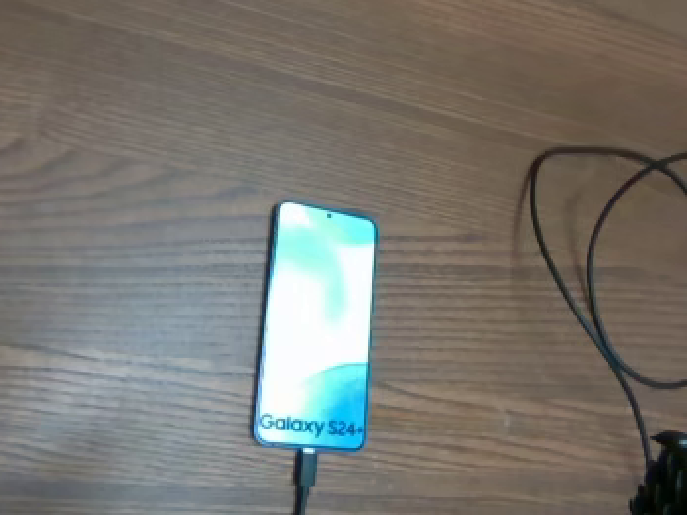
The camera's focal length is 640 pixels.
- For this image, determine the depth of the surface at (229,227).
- about 415 millimetres
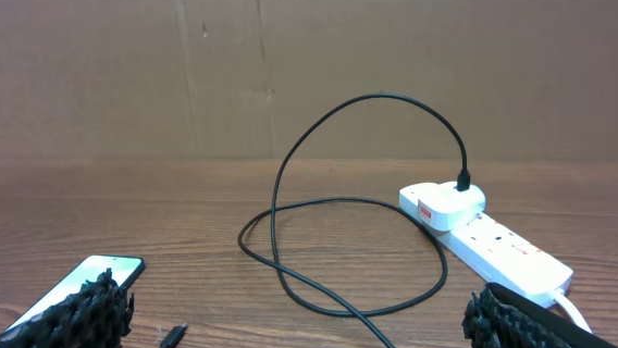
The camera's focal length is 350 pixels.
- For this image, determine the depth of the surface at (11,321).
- about 337 millimetres
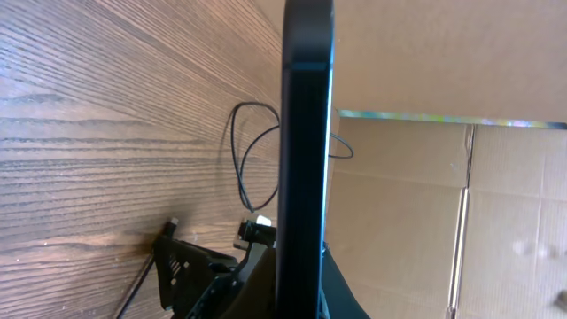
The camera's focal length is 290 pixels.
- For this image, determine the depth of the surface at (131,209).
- about 310 millimetres
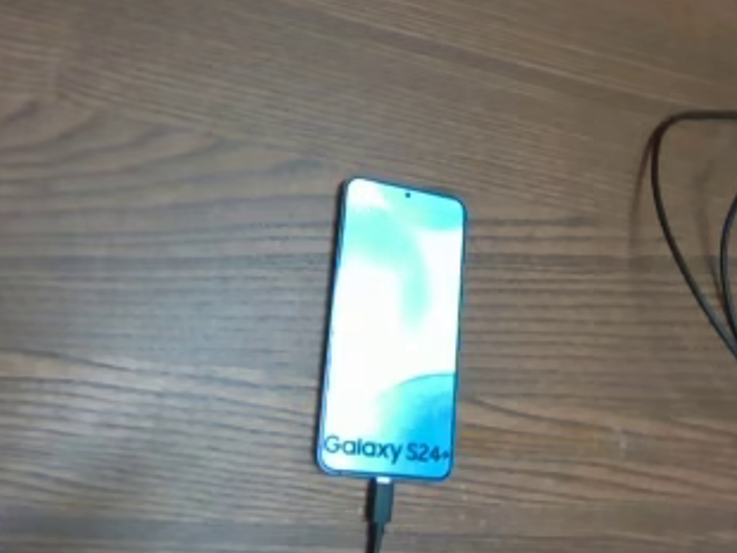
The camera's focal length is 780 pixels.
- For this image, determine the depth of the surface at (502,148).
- about 480 millimetres
